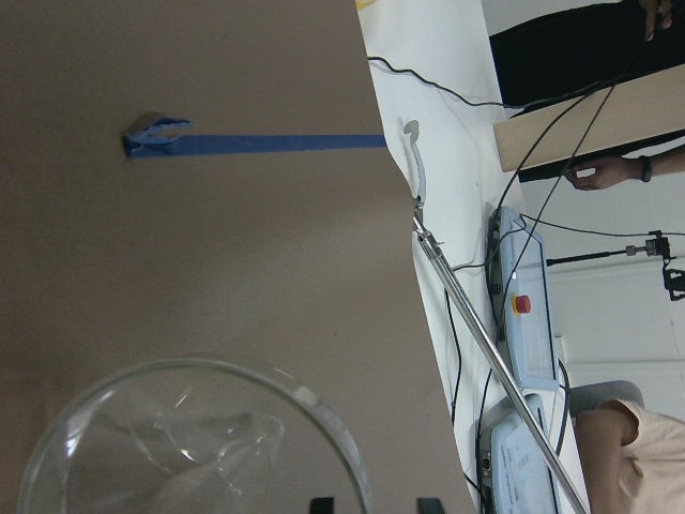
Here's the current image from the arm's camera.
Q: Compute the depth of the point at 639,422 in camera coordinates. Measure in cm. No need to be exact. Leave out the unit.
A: 114
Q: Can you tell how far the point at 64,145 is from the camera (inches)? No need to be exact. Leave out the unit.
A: 8
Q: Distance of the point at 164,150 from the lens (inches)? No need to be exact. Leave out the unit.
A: 9
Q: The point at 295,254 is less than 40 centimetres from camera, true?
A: yes
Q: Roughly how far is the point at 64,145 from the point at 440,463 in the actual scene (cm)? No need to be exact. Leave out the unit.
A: 33
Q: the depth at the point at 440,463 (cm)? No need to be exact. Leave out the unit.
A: 38
